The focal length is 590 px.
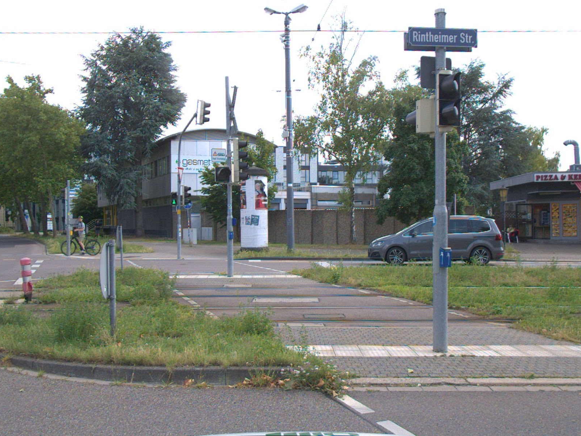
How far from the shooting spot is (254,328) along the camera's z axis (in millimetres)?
7180

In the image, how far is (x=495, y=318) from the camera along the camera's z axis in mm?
9158

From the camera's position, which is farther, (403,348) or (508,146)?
(508,146)

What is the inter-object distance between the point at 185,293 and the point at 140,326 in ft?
15.5

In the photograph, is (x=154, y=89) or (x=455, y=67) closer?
(x=455, y=67)

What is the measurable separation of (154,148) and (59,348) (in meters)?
52.6

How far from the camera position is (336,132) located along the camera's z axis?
36526 mm

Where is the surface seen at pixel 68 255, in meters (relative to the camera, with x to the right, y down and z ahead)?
(-10.34, 1.69, 27.14)

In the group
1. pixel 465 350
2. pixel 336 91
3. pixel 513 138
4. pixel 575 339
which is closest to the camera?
pixel 465 350

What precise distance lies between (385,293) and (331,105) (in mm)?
25624

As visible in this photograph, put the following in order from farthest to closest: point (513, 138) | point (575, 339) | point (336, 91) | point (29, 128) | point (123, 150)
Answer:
point (513, 138) > point (123, 150) > point (29, 128) > point (336, 91) > point (575, 339)

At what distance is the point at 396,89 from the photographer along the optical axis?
34425 millimetres

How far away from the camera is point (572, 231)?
3469 centimetres

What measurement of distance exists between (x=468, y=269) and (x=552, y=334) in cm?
700

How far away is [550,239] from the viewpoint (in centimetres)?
3436

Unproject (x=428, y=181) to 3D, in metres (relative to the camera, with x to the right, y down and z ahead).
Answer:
(7.38, -1.84, 31.46)

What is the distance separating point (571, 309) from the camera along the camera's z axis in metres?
9.65

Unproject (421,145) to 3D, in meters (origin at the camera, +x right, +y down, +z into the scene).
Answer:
(6.89, -3.61, 30.97)

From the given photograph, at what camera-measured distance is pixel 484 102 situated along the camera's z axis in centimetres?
6286

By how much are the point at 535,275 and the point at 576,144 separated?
78.3ft

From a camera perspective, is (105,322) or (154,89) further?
(154,89)

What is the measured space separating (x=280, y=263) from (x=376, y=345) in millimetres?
14930

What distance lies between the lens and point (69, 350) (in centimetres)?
605
